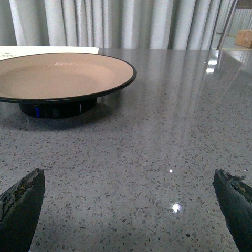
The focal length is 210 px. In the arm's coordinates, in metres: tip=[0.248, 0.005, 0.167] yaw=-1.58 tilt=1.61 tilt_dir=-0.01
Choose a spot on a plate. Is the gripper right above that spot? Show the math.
Plate: at (50, 76)
Spot straight below the gripper: (123, 247)
Gap right in the picture ≈ -0.106 m
Gap up in the picture ≈ 0.269 m
Picture right, in the arm's axes = (cos(yaw), sin(yaw)) = (cos(-1.58), sin(-1.58)) = (-0.009, -1.000)
Picture up, in the arm's axes = (-sin(yaw), cos(yaw)) = (1.000, -0.009)
Move = gap right * picture right + gap up * picture up = -0.106 * (-0.009, -1.000) + 0.269 * (1.000, -0.009) = (0.270, 0.104) m
Target = tip + move = (0.248, 0.005) + (0.270, 0.104) = (0.518, 0.109) m
Distance to move = sqrt(0.270^2 + 0.104^2) = 0.289 m
Lined up (within 0.02 m)? 0.289 >= 0.02, so no
